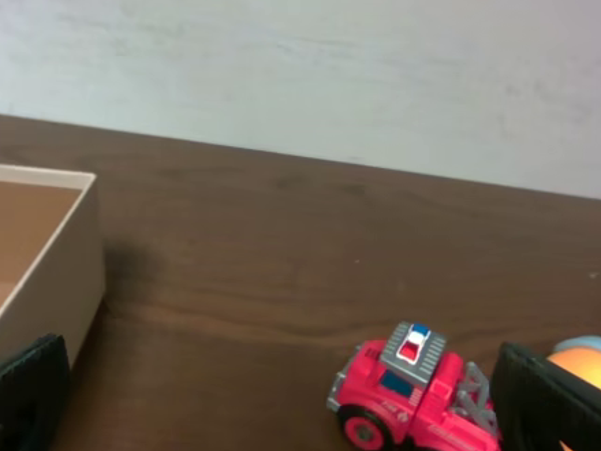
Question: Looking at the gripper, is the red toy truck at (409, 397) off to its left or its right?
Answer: The red toy truck at (409, 397)? right.

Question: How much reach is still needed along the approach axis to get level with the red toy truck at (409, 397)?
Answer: About 4.0 in.

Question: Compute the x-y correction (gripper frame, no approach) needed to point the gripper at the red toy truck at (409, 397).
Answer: You'd move 2.8 in to the right and 4.5 in down.

